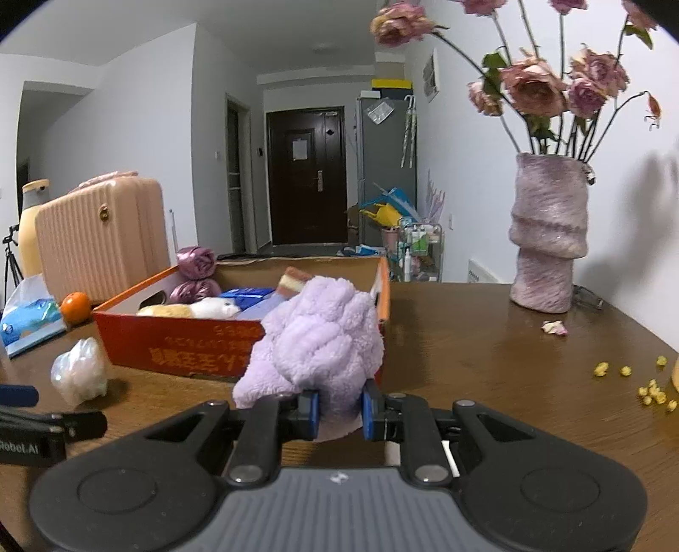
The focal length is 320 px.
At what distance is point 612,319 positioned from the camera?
14.57 inches

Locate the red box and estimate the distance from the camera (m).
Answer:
(183, 346), 0.270 m

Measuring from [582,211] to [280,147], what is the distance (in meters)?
4.59

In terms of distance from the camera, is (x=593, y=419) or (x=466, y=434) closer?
(x=466, y=434)

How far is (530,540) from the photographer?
3.3 cm

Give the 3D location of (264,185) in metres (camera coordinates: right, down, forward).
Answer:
(-1.111, -1.761, 4.291)

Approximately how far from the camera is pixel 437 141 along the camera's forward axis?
1831 mm

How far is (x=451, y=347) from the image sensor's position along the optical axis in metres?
0.34

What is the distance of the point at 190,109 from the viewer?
210.4 cm

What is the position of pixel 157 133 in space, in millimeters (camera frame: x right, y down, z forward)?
(-1643, -1556, 2170)

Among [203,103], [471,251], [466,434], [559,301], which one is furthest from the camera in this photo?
[203,103]

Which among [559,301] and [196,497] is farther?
[559,301]

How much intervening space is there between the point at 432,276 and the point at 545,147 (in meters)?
1.65

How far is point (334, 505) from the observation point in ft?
0.16

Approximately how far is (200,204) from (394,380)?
2.81 meters

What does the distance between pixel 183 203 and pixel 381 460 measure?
2.83 meters

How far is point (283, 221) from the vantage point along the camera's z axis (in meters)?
4.62

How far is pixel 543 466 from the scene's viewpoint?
51mm
